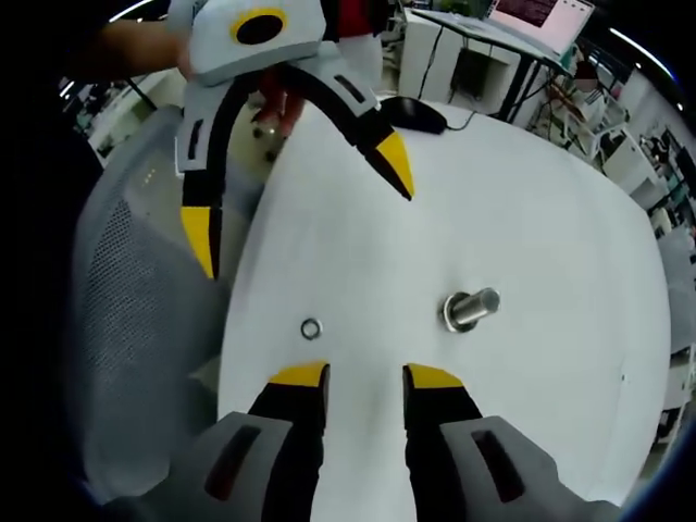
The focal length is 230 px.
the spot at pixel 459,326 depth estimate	18 cm
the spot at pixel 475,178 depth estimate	26 cm
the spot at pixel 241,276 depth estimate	22 cm
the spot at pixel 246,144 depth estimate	113 cm
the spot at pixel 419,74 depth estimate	129 cm
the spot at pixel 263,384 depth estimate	18 cm
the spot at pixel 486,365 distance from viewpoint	18 cm
